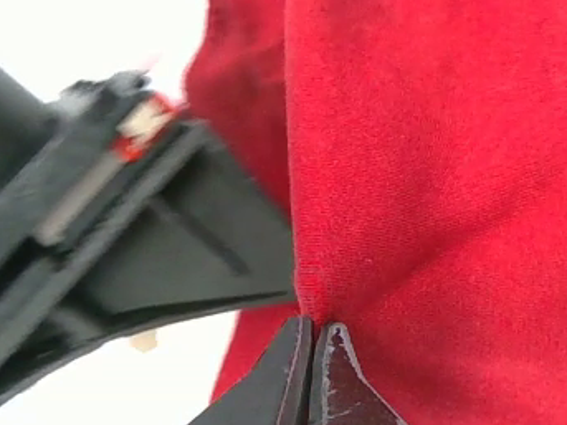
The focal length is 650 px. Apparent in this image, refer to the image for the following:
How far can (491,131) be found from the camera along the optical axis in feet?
0.56

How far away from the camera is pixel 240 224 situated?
193 millimetres

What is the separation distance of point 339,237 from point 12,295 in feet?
0.26

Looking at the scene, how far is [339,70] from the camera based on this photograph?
0.17 m

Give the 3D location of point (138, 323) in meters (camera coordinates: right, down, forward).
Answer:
(-0.040, 0.031, 0.186)

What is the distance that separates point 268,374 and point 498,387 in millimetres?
82

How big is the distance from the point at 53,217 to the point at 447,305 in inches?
3.95

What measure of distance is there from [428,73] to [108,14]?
0.509 feet

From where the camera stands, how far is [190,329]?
0.26 metres

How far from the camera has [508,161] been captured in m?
0.17

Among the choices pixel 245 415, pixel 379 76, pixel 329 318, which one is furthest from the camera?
pixel 379 76

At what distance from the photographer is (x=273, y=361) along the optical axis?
4.50 inches

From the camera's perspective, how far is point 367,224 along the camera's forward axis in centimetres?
15.7

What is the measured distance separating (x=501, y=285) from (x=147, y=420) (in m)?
0.17

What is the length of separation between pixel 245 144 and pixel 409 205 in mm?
79

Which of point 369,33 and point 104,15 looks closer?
point 369,33

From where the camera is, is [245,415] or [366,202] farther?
[366,202]

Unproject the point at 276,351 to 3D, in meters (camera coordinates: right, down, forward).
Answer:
(-0.001, 0.026, 0.120)

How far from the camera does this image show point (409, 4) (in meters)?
0.18

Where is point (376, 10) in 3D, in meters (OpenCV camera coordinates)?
(0.026, -0.055, 0.176)

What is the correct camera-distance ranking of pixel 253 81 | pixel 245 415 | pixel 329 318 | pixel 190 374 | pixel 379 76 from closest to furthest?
1. pixel 245 415
2. pixel 329 318
3. pixel 379 76
4. pixel 253 81
5. pixel 190 374

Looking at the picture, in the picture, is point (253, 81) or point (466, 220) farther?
point (253, 81)

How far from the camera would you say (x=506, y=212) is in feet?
0.54
